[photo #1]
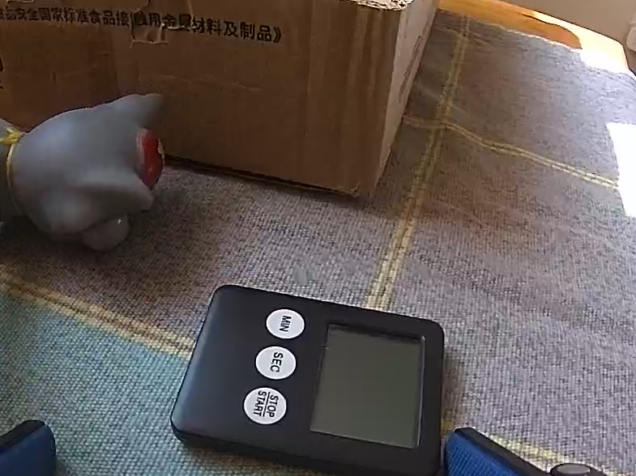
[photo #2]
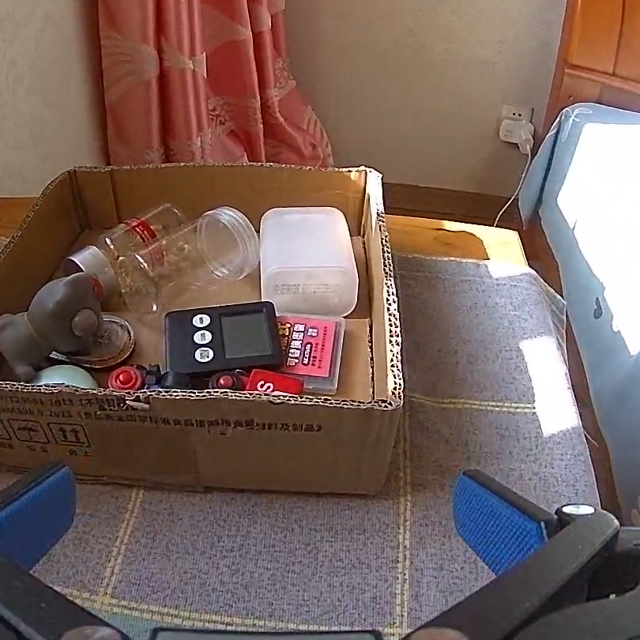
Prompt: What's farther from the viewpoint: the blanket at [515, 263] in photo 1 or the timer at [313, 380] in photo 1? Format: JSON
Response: {"result": "blanket"}

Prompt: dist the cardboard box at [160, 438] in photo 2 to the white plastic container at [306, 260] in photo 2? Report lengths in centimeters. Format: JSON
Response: {"result_cm": 15.7}

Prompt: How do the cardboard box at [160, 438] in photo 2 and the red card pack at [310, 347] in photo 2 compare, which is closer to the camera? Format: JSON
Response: {"result": "cardboard box"}

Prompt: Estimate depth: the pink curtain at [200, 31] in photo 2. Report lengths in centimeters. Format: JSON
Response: {"result_cm": 86.5}

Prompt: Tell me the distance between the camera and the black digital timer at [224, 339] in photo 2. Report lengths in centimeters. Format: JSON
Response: {"result_cm": 35.4}

